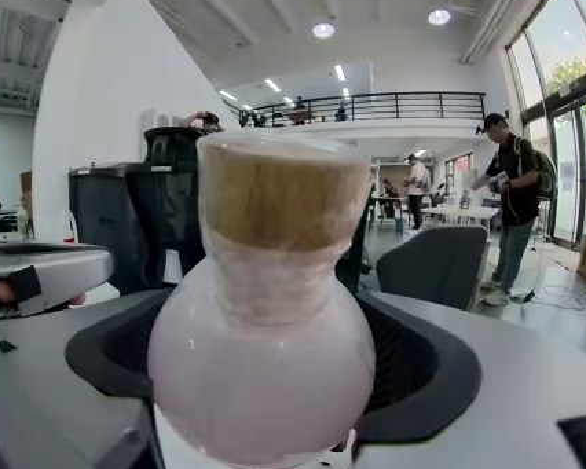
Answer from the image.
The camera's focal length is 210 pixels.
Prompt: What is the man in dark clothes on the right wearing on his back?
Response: A backpack.

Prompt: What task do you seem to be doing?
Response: You seem to be gripping or handling a pale, rounded container with a wood-look top.

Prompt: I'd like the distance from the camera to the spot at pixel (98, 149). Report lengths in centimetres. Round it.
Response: 132 cm

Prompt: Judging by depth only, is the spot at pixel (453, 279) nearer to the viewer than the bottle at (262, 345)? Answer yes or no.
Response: no

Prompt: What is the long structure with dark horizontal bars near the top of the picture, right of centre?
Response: It is a black railing along an upper-level balcony.

